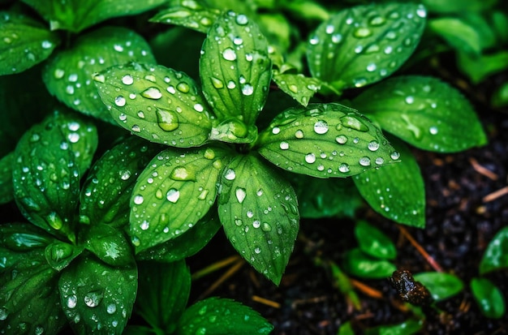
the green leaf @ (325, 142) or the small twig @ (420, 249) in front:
the green leaf
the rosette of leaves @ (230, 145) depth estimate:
9.0 inches
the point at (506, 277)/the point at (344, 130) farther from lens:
the point at (506, 277)
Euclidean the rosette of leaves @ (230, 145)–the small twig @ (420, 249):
4.7 inches
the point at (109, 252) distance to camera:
8.7 inches
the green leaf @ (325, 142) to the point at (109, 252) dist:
3.2 inches
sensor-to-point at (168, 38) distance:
10.9 inches
